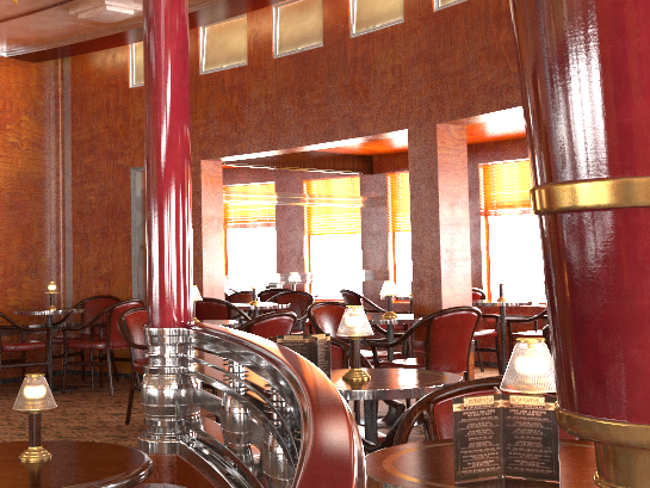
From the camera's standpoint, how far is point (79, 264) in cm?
1069

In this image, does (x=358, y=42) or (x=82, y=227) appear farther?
(x=82, y=227)

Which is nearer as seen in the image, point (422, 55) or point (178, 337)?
point (178, 337)

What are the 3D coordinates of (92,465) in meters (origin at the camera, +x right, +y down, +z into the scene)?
(-0.67, 0.64, 3.06)

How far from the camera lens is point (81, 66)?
1068 centimetres

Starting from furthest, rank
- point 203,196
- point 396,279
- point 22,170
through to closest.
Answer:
1. point 396,279
2. point 22,170
3. point 203,196

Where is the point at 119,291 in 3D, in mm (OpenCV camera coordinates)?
(-2019, 468, 10365)

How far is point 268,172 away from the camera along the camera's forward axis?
1055 centimetres

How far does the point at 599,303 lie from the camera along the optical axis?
79cm

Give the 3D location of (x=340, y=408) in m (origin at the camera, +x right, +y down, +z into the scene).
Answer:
(0.03, 0.30, 1.94)

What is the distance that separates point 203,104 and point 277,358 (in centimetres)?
694

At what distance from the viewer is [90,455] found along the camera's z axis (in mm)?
3225

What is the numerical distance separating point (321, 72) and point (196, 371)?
455 cm

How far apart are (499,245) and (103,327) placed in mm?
4024

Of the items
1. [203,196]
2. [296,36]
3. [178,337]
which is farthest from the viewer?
[203,196]

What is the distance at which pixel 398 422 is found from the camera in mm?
2981

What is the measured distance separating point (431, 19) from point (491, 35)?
27.3 inches

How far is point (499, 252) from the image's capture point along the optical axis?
10.8 meters

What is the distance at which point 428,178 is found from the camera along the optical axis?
7.49 m

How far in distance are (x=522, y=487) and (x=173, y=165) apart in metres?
2.97

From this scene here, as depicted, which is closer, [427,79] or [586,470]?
[586,470]

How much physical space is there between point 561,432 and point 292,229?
8134 mm

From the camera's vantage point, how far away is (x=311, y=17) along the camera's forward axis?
8651 millimetres
